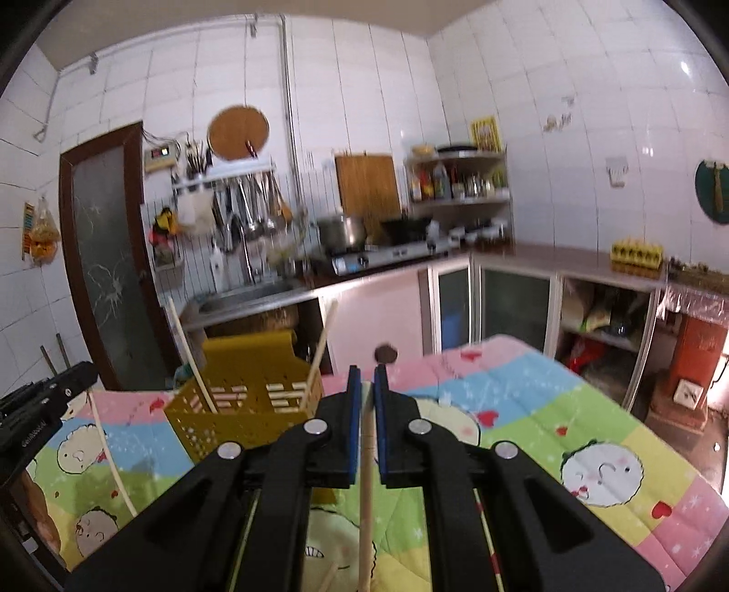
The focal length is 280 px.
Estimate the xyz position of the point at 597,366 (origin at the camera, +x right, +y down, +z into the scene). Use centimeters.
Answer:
(118.8, 34.5, 104.1)

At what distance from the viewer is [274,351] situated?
0.267m

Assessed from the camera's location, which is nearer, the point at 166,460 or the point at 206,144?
the point at 166,460

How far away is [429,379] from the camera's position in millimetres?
411

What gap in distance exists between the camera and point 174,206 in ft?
3.985

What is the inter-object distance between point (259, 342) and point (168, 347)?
1.545 metres

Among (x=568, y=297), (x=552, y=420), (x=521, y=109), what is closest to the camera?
(x=552, y=420)

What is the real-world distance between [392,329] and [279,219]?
33.71 inches

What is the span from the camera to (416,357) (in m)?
1.549

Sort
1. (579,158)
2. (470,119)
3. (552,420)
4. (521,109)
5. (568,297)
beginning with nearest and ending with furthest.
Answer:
(552,420) < (568,297) < (579,158) < (521,109) < (470,119)

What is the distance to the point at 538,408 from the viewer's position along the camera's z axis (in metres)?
0.289

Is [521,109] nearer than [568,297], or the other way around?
[568,297]

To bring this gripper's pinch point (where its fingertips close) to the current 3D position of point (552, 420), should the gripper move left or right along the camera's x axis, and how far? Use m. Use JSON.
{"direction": "right", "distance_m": 0.226}

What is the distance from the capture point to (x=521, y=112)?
1379 millimetres

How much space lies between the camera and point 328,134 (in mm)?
1571

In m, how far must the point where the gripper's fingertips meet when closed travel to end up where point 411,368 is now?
0.340

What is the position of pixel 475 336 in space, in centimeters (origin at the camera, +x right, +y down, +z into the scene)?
(68.0, 23.0, 163.5)

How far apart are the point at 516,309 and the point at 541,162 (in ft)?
3.344

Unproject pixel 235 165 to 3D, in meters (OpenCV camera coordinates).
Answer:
(-0.721, -0.745, 1.316)

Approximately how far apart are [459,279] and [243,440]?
4.847ft

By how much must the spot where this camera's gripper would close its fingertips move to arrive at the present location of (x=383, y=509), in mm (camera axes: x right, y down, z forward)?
(16, 167, 87)

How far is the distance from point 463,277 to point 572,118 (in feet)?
4.221

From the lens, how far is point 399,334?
4.769ft

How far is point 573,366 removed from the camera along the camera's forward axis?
1.129m

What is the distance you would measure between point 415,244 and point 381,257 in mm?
232

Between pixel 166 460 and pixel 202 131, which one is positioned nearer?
pixel 166 460

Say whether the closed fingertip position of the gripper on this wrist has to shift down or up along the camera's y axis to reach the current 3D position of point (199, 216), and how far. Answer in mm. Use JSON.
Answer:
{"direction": "up", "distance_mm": 451}
